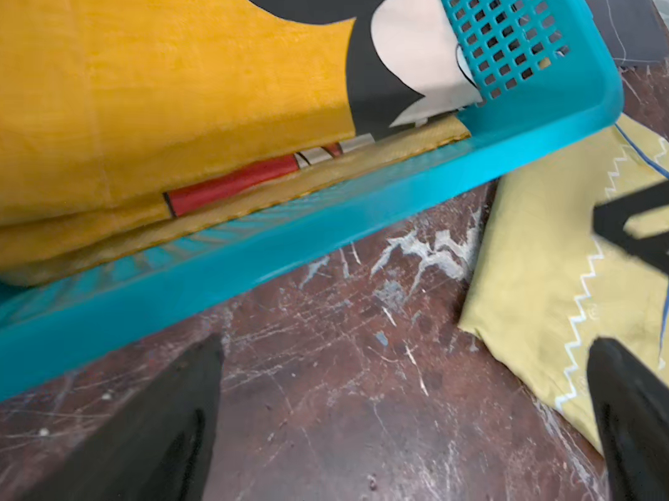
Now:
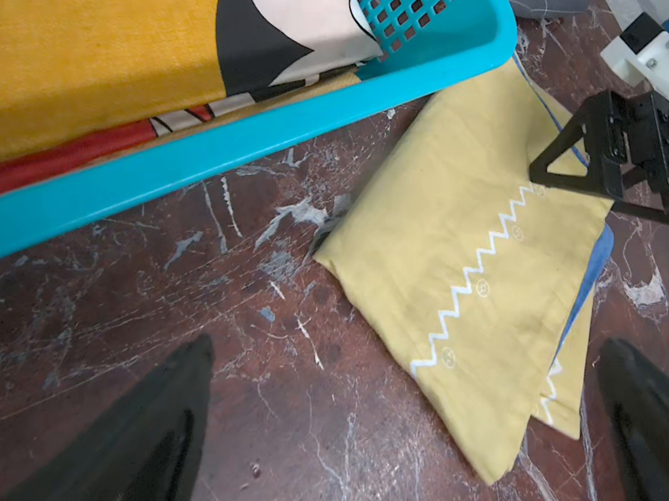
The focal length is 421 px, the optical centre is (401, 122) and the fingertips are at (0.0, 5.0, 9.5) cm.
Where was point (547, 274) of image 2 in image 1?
[635, 309]
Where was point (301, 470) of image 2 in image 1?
[410, 489]
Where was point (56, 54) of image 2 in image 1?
[226, 93]
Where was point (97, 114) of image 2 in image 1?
[258, 148]
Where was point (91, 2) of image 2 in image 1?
[250, 48]
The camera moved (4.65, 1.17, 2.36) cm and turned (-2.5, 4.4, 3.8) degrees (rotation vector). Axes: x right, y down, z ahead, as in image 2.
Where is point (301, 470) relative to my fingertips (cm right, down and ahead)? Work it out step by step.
In image 1: (410, 489)
Lens distortion: small
With the camera's turn undone = (410, 489) rotated by (2.5, -4.4, -3.8) degrees = (401, 457)
Shift in x = 401 - 301 = 100 px
Pixels from centre = 401 - 401 = 0 px
Depth = (focal length * move right - pixels from centre * move ahead) / shift = (421 * 4.65 - 0 * 2.36) / 100 = (1957.65 - 0) / 100 = 1957.65 / 100 = 19.6 cm
Right of the camera ≈ -4.7 cm
Down from the camera ≈ 15.2 cm
From the fingertips = (right, down, depth) - fingertips = (-4.7, 15.2, 19.6) - (0.0, 5.0, 9.5) = (-4.7, 10.2, 10.1) cm
Between the fingers? no
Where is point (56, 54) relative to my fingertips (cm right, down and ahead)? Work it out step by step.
In image 1: (226, 93)
Lens distortion: small
With the camera's turn undone = (226, 93) rotated by (2.5, -4.4, -3.8) degrees = (184, 86)
Shift in x = 184 - 56 = 128 px
Pixels from centre = 184 - 401 = -217 px
Depth = (focal length * move right - pixels from centre * move ahead) / shift = (421 * 4.65 - (-217) * 2.36) / 128 = (1957.65 - (-512.12)) / 128 = 2469.77 / 128 = 19.3 cm
Right of the camera ≈ -15.9 cm
Down from the camera ≈ -2.9 cm
From the fingertips = (right, down, depth) - fingertips = (-15.9, -2.9, 19.3) - (0.0, 5.0, 9.5) = (-15.9, -7.9, 9.8) cm
Between the fingers? no
